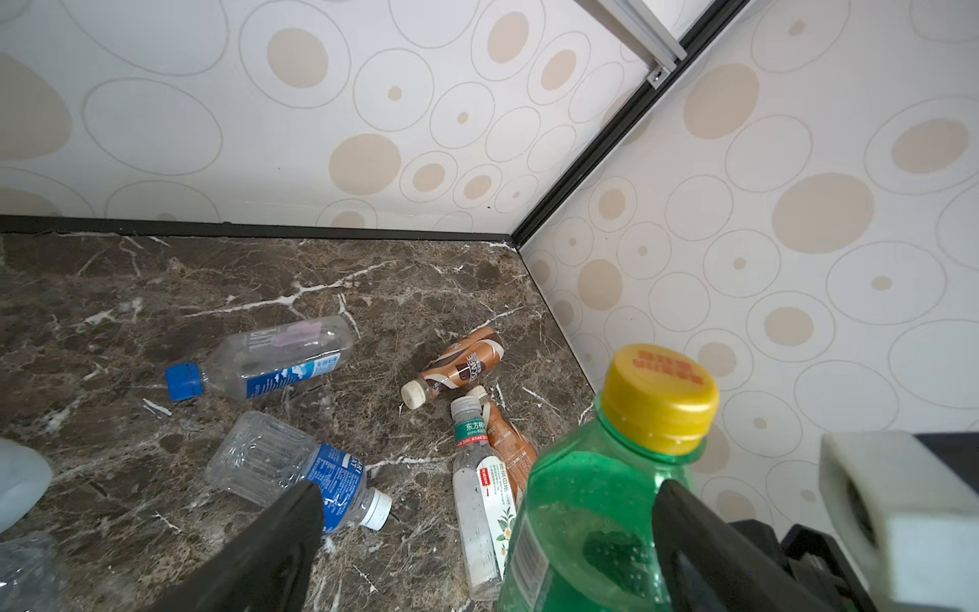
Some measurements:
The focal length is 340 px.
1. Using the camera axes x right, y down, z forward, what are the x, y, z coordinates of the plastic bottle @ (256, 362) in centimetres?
-22.3, 5.1, 33.3
